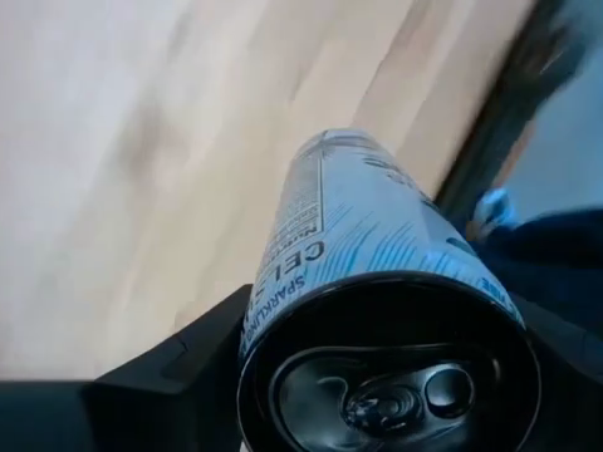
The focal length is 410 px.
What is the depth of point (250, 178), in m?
0.302
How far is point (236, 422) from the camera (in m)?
0.076
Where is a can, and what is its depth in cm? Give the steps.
Location: (388, 363)
Endpoints: (253, 290), (505, 290)
Size in pixels = 505 − 253 = 252 px
Physical size ≈ 4.8 cm
Distance from the camera = focal length × physical size / size in pixels = 410 × 4.8 / 252 = 7.8 cm
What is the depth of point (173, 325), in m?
0.305
